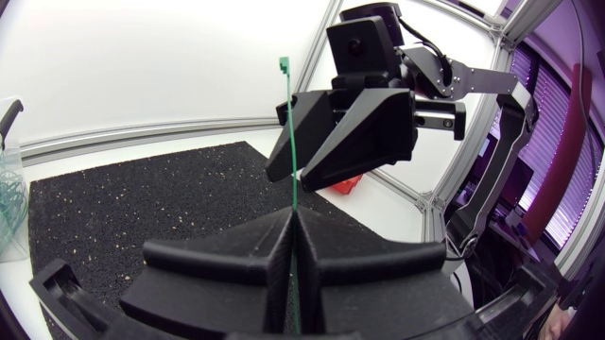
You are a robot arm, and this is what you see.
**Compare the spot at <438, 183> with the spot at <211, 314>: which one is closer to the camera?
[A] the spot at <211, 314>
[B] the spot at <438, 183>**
[A] the spot at <211, 314>

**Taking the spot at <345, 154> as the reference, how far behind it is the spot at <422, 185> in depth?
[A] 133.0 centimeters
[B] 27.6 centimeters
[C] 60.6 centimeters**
[C] 60.6 centimeters

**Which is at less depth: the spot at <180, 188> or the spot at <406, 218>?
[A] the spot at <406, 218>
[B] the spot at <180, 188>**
[B] the spot at <180, 188>

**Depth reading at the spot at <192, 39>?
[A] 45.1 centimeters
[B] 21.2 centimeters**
[A] 45.1 centimeters

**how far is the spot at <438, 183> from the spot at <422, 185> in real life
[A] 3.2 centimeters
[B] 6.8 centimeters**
[B] 6.8 centimeters

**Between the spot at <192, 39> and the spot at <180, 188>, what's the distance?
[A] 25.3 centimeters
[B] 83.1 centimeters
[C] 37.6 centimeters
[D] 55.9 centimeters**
[C] 37.6 centimeters

